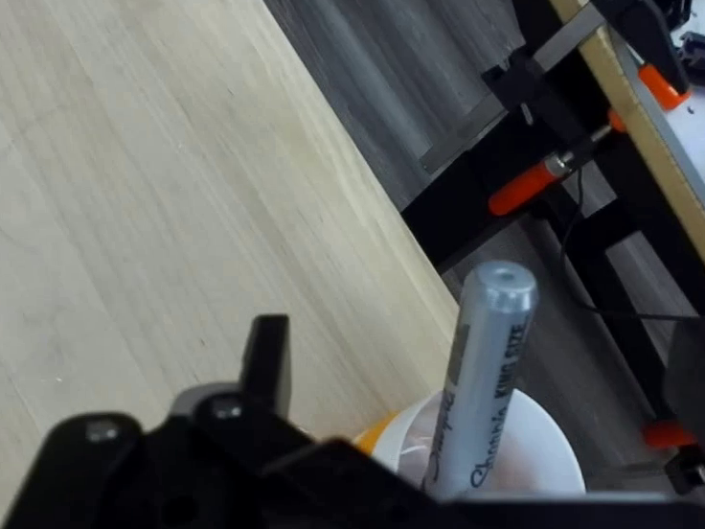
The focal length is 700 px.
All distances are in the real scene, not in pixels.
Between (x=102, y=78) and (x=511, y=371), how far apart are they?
22.6 centimetres

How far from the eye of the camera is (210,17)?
35.6 cm

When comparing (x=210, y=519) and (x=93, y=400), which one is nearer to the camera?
(x=210, y=519)

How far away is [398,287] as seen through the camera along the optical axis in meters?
0.34

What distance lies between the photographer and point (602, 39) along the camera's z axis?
0.48 meters

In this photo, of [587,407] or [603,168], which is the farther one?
[587,407]

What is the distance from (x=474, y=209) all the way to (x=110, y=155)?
1.355 feet

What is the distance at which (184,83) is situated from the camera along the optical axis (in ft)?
1.09

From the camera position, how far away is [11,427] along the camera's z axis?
245 millimetres

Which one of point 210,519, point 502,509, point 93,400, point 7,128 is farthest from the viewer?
point 7,128

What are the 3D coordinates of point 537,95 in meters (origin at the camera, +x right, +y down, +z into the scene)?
(0.141, -0.129, 0.538)

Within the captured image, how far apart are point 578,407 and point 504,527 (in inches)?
55.43

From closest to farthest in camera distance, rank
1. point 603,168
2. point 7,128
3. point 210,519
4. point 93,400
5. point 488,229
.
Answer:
point 210,519 → point 93,400 → point 7,128 → point 603,168 → point 488,229

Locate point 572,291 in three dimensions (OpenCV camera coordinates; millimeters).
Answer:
(472, 59, 1511)

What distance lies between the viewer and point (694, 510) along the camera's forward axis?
9.5 centimetres

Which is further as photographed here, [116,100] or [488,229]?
[488,229]

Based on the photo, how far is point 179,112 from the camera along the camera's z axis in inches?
12.83

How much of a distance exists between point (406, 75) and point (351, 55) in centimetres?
13.0

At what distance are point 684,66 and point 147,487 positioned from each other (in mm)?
489

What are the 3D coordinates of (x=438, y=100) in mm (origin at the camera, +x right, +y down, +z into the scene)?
(185, -355, 1521)

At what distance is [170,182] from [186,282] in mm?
47

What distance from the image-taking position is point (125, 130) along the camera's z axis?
310 mm

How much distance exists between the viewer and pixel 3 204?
275 mm
